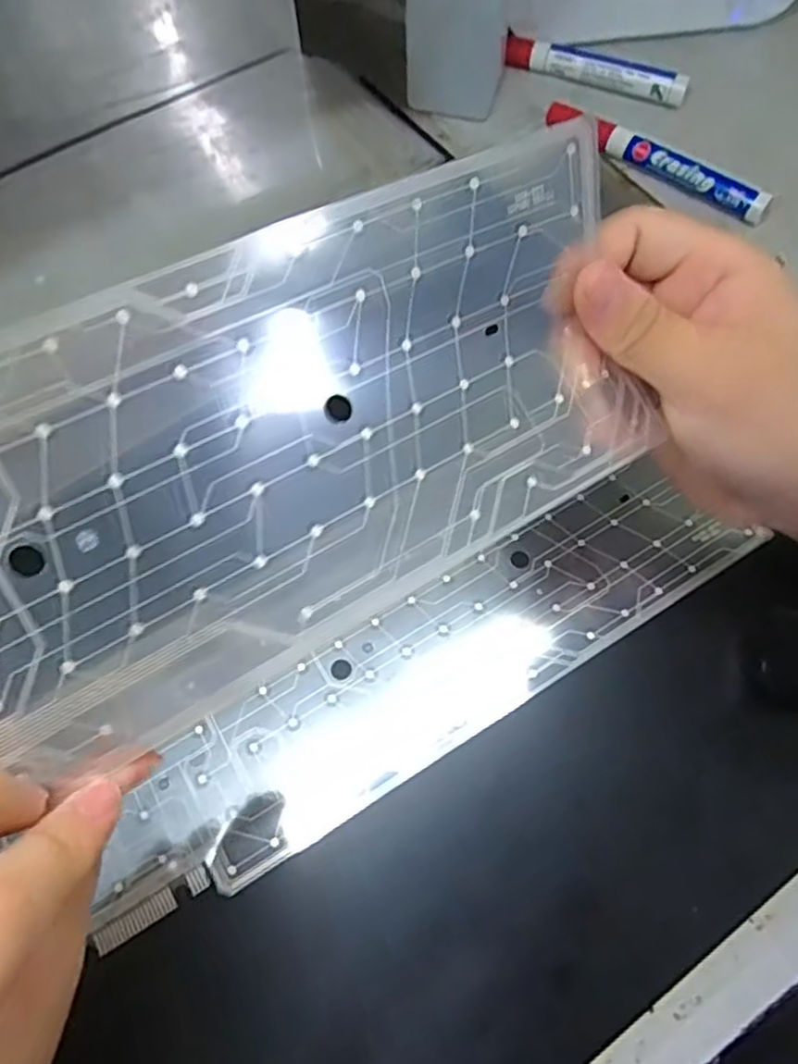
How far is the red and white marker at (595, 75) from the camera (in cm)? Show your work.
Edges: (505, 48), (687, 93)
Actual size parallel to the image plane: about 11.8 cm
Size in pixels = sqrt((687 - 505)^2 + (93 - 48)^2) = 187 px
Focal length: about 700 px
Distance = focal length * actual size / size in pixels = 700 * 11.8 / 187 = 44.2 cm
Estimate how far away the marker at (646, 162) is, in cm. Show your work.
Edges: (546, 109), (766, 213)
Actual size parallel to the image plane: about 14.1 cm
Size in pixels = sqrt((766 - 546)^2 + (213 - 109)^2) = 243 px
Distance = focal length * actual size / size in pixels = 700 * 14.1 / 243 = 40.6 cm
